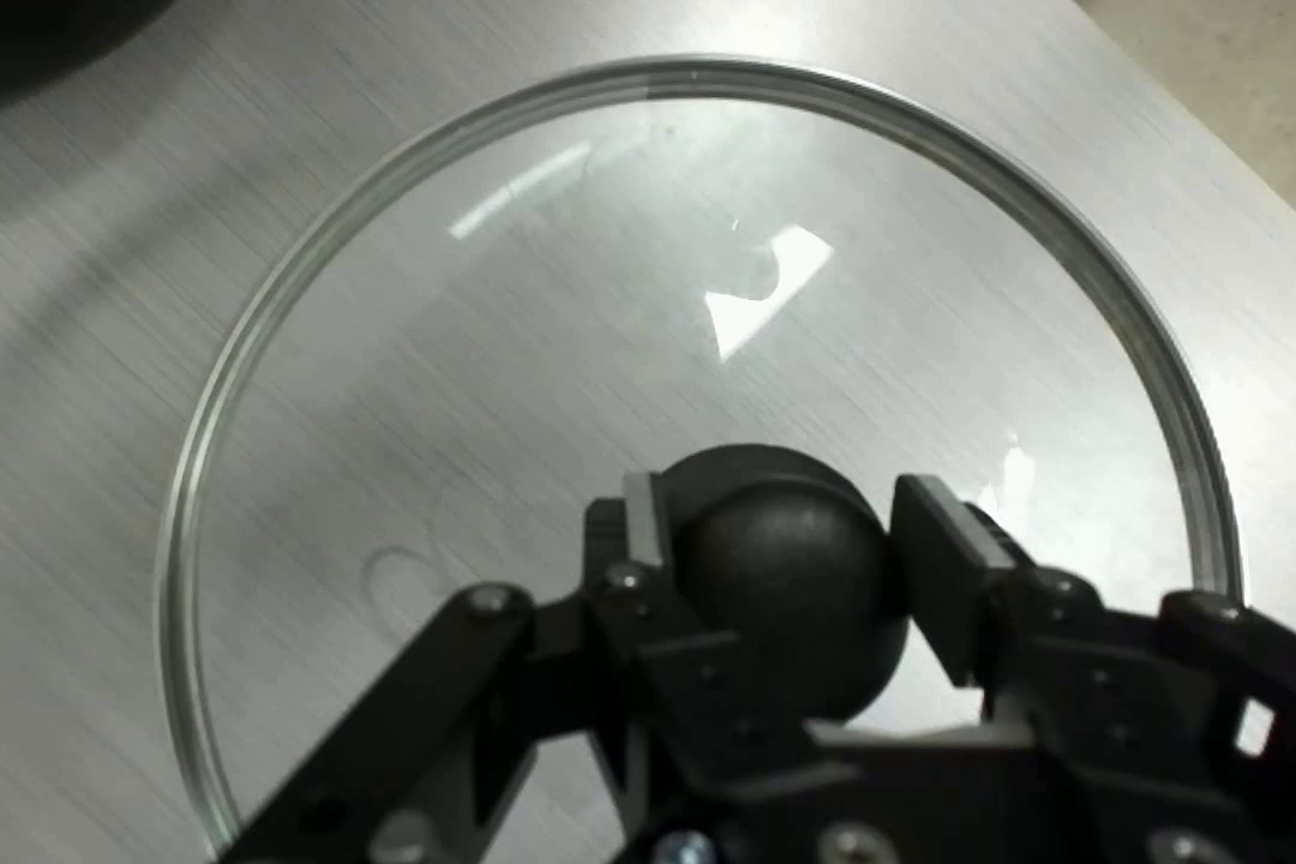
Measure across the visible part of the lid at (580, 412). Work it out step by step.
Physical span: about 23.1 cm
Edge pixels: (167, 516), (1129, 276)
Span in pixels = sqrt((1129 - 167)^2 + (516 - 276)^2) = 991 px
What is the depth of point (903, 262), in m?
0.35
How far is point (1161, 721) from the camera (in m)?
0.09
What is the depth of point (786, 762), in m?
0.09
